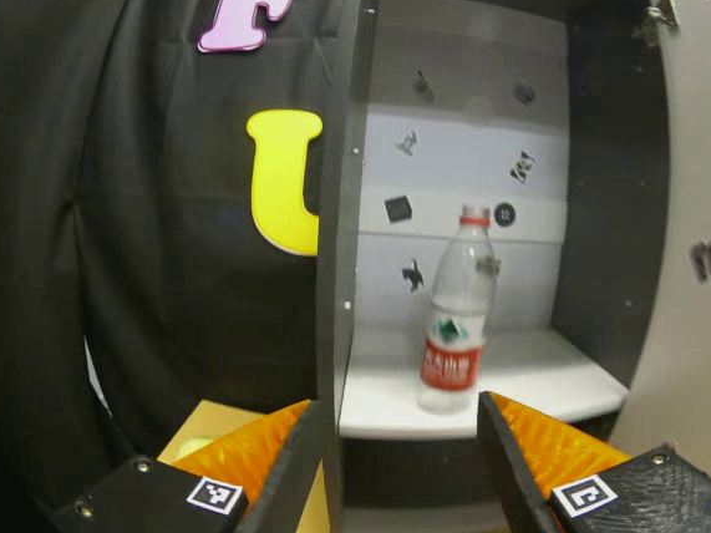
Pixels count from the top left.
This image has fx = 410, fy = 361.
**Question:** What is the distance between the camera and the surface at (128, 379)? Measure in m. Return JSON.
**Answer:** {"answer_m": 0.897}

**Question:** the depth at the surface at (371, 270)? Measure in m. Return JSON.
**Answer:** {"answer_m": 0.587}

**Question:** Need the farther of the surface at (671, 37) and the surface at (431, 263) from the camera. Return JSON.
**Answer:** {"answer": "surface at (431, 263)"}

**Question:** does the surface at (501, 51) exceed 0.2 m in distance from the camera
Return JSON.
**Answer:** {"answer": true}

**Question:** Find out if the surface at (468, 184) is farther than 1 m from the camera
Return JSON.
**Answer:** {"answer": false}

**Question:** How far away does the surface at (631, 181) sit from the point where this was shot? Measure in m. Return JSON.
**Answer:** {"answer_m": 0.376}

